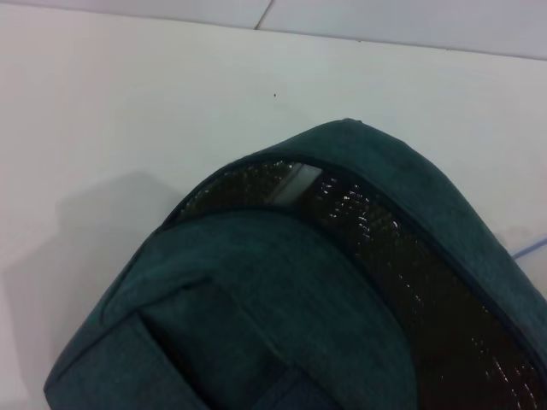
is the camera less than 500 mm away from the point at x=136, y=110 yes
dist the point at x=136, y=110 to the point at x=181, y=76 (millimeters)? 53 mm
Which is farther out, the point at x=92, y=28 or the point at x=274, y=26? the point at x=274, y=26
Depth-wise, which is further back, the point at x=48, y=58 or the point at x=449, y=107? the point at x=449, y=107
Distance of the point at x=181, y=76 from the lens (millimeters)? 410 mm
What's the distance from my viewpoint to the point at x=432, y=91 (millimeters)? 556 mm
